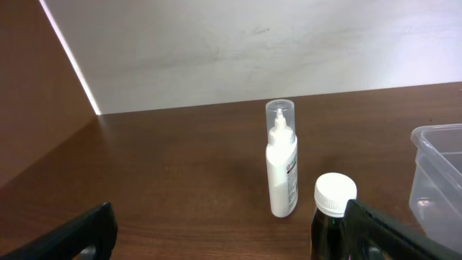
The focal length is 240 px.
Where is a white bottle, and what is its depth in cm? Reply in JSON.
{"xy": [281, 147], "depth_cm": 24.5}
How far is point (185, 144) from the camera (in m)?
0.497
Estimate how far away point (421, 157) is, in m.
0.232
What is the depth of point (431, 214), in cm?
24.0
